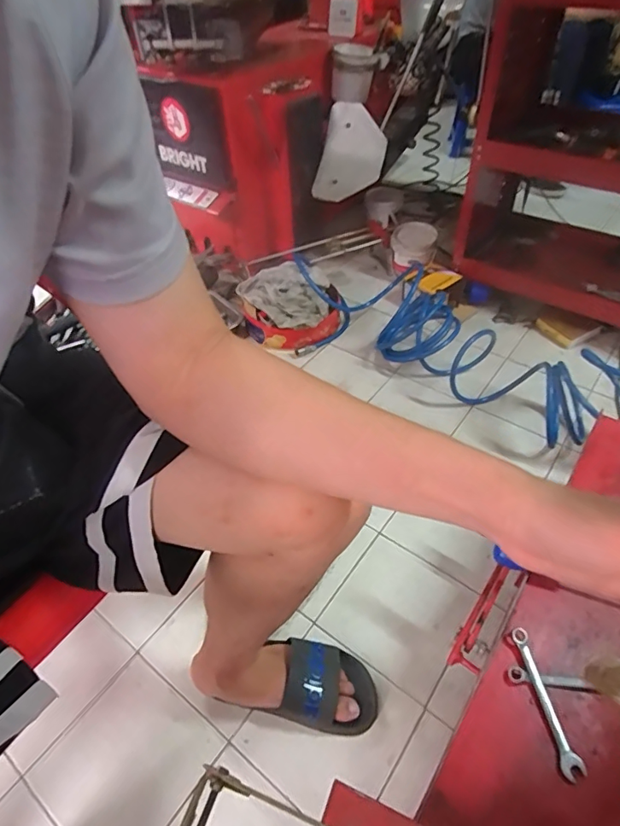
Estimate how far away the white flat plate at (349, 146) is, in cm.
125.7
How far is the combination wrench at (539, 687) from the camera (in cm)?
54.4
